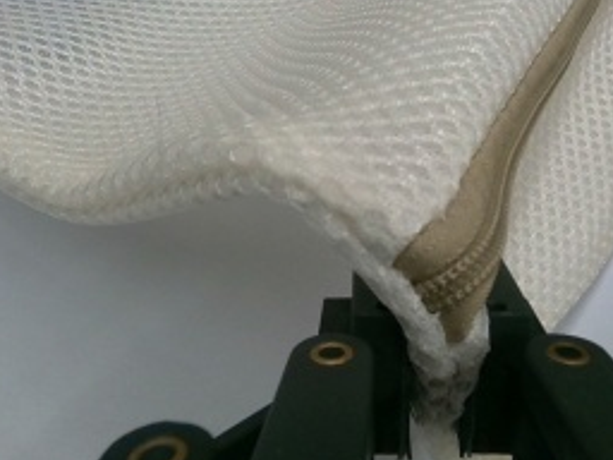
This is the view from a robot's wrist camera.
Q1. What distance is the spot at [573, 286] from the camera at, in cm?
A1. 12.7 centimetres

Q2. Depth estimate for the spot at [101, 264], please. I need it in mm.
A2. 171 millimetres

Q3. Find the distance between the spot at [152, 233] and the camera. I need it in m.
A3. 0.178 metres

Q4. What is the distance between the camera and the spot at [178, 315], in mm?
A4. 162 millimetres

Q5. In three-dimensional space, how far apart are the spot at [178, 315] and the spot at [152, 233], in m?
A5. 0.032 metres

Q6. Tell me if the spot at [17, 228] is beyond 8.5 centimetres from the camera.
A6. yes

